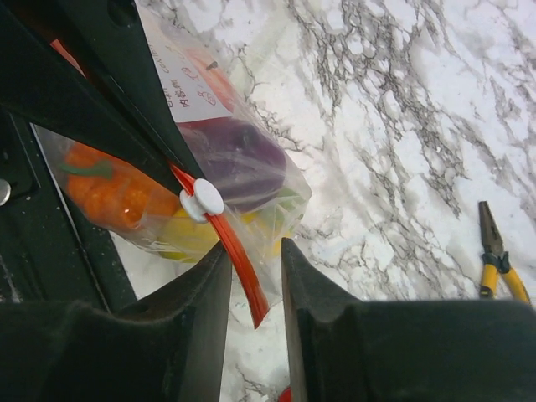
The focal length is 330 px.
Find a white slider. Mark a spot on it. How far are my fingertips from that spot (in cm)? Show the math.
Where the fingertips would meet: at (256, 246), depth ≈ 14.9 cm
White slider: at (205, 201), depth ≈ 12.5 cm
Forward = object depth - fingertip depth = 12.5 - 14.9 = -2.4 cm
Right of the fingertips ≈ -1.8 cm
Down from the fingertips ≈ -2.0 cm
Distance = √(forward² + right² + down²) = √((-2.4)² + (-1.8)² + (-2.0)²) = 3.6 cm
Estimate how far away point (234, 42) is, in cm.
39.5
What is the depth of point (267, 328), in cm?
33.9
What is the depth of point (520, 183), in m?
0.438
